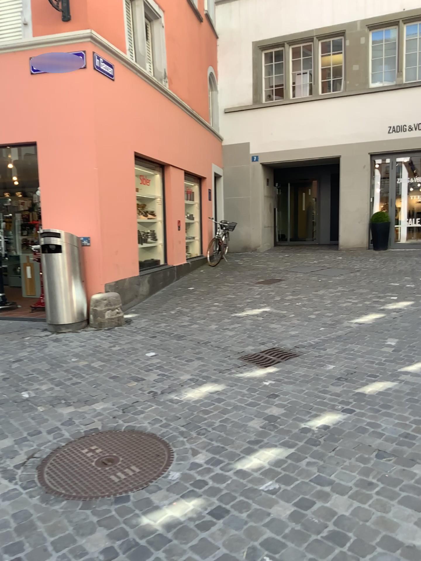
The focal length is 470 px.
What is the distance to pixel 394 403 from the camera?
10.5 ft

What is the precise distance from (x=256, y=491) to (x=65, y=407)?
5.71 feet

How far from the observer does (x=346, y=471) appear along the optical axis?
240 centimetres

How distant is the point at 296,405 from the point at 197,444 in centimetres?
83

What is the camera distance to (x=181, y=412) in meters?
3.26

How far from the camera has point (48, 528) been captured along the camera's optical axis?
2.10 m

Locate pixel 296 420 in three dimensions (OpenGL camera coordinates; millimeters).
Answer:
(546, -917, -3014)

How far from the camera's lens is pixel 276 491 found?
226cm

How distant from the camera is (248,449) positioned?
2.68 meters

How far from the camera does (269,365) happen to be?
4.14 metres

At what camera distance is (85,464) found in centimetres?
263

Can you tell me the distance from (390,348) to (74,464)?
300 cm

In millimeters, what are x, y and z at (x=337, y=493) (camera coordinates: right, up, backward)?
(599, -1017, -2215)

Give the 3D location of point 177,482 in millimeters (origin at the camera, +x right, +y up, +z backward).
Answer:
(-174, -1045, -2400)

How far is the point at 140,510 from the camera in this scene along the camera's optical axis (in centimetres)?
219
